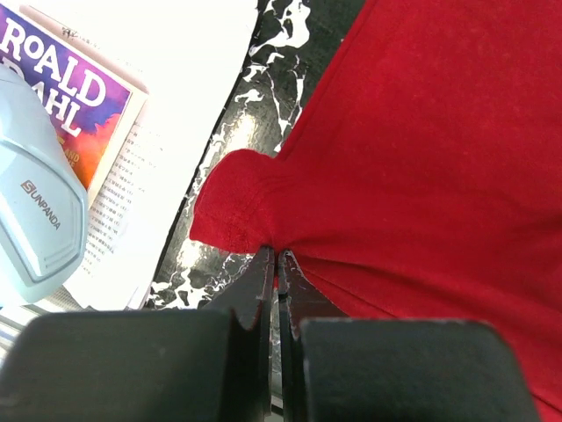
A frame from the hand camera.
Which object, the spot at pixel [185, 213] or the spot at pixel [458, 45], has more distance to the camera?
Answer: The spot at pixel [185, 213].
How far is it from the spot at pixel [154, 49] over to the spot at pixel [273, 58]?
Answer: 9.8 centimeters.
Can you tell how far the spot at pixel [415, 132] is from the camera?
Answer: 25.5 centimeters.
Let me know the depth of the spot at pixel [435, 306].
Answer: 26.6 centimeters.
Quick check: how far is the spot at pixel [415, 132] from the spot at pixel [531, 104]?
Answer: 8.1 centimeters.
